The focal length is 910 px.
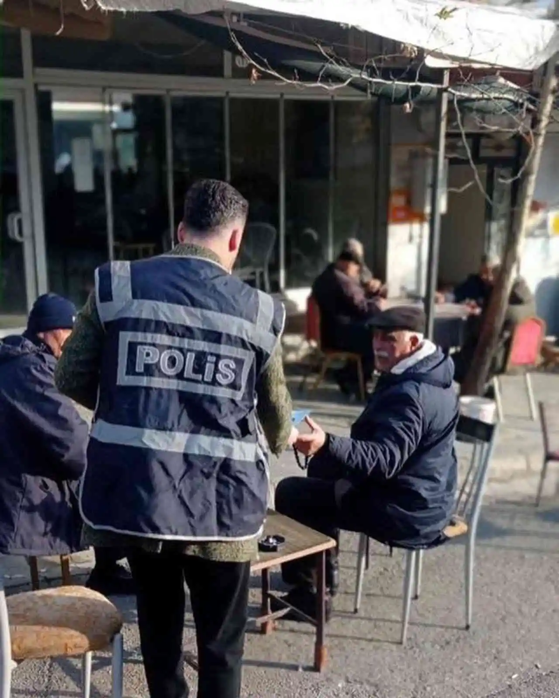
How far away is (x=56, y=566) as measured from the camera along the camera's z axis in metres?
4.38

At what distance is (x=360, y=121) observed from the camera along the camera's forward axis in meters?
9.98

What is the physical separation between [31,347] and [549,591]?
2.74 meters

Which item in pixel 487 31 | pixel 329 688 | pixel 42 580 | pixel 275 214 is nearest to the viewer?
pixel 329 688

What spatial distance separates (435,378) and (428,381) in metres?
0.05

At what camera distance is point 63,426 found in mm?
3473

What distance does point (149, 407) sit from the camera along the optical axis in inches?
95.0

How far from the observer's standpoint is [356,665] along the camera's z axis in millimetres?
3713

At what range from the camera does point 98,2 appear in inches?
167

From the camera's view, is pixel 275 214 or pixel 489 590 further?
pixel 275 214

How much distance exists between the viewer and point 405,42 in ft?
17.2

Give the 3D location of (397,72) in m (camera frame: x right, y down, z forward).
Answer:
(0.80, -1.89, 6.20)

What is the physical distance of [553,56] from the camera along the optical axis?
20.1 ft

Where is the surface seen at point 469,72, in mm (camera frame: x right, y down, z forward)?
(1304, -1900, 6223)

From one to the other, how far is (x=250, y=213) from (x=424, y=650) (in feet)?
20.8

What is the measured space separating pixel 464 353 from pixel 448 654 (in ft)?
13.0

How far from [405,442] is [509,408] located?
14.5ft

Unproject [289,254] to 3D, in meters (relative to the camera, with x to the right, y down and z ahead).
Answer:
(0.11, -1.02, 9.77)

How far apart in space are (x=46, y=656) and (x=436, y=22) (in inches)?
164

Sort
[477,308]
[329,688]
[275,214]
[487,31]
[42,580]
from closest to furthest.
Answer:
[329,688], [42,580], [487,31], [477,308], [275,214]

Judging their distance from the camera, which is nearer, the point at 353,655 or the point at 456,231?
the point at 353,655

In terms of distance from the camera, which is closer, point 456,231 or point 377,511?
point 377,511

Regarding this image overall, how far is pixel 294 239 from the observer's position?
9.79 meters
